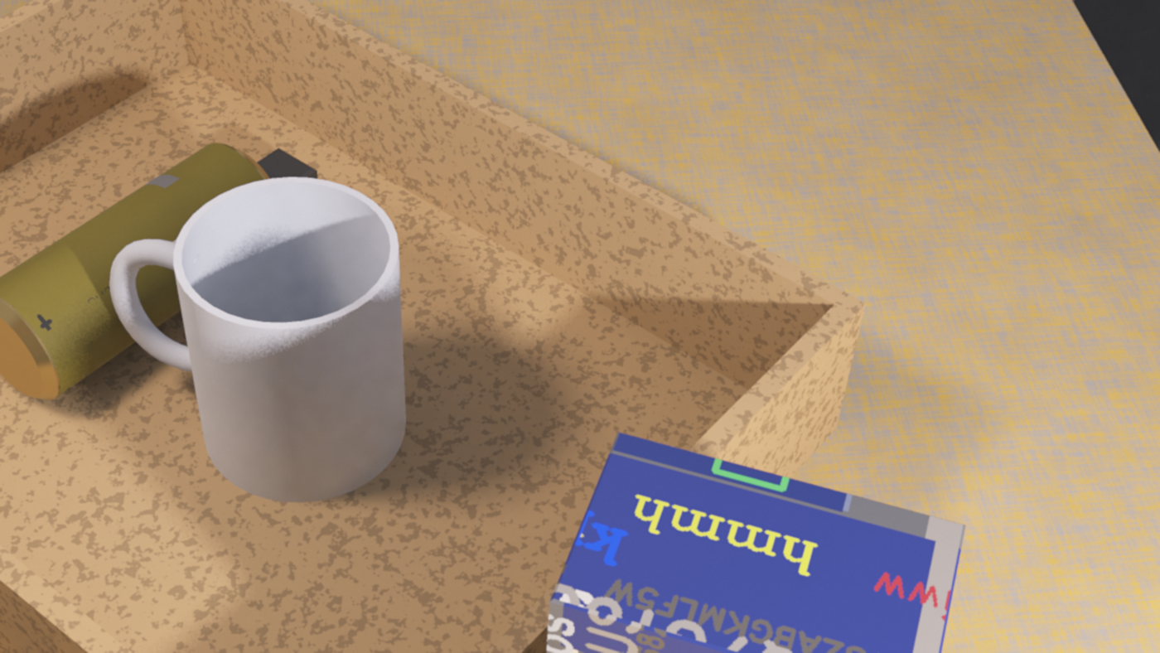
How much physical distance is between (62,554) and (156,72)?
0.299 metres

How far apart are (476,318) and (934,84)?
301 mm

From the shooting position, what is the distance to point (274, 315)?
2.290ft

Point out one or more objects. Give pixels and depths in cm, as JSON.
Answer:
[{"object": "mug", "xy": [286, 378], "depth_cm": 61.3}]

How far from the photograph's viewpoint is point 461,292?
2.468ft

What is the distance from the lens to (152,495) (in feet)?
2.176

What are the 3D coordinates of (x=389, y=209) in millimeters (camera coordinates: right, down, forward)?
(-90, -56, 790)

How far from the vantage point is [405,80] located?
752mm

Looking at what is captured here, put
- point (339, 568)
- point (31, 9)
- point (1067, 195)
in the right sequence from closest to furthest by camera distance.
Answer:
point (339, 568), point (31, 9), point (1067, 195)

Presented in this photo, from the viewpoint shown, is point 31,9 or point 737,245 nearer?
point 737,245

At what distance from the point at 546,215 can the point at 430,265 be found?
0.062 m

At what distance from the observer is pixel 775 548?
0.452 m

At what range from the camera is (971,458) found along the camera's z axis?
0.701 m

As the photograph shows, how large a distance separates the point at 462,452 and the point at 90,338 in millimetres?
158

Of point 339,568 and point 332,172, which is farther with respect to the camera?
point 332,172

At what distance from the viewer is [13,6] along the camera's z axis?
2.936 ft

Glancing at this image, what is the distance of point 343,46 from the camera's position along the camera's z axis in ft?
2.521

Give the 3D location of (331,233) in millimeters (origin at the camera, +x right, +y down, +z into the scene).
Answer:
(-99, -37, 667)
